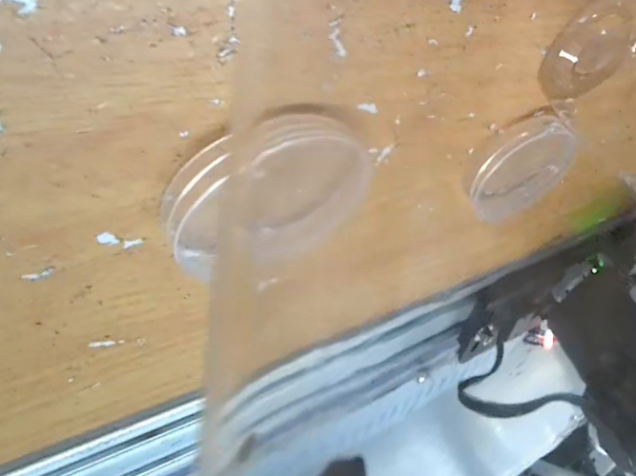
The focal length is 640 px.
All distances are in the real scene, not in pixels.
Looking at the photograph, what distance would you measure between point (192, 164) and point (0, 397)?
0.111 meters

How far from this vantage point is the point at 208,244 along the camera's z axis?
266 millimetres

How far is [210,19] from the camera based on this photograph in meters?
0.189

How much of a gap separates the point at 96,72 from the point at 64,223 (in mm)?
55

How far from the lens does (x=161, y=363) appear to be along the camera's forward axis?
31.6cm

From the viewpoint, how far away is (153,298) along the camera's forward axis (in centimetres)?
27.8

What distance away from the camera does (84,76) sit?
19.0 centimetres

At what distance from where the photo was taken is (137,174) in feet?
0.738

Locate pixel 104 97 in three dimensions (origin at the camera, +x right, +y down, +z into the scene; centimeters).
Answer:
(-5.4, -3.7, 19.8)

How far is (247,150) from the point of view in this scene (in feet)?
0.768

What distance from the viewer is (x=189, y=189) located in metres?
0.239

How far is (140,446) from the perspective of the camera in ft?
1.164

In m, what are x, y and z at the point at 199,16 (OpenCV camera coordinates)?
(-0.030, -0.056, 0.187)

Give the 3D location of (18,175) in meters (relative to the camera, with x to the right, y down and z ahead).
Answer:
(-0.075, -0.018, 0.208)
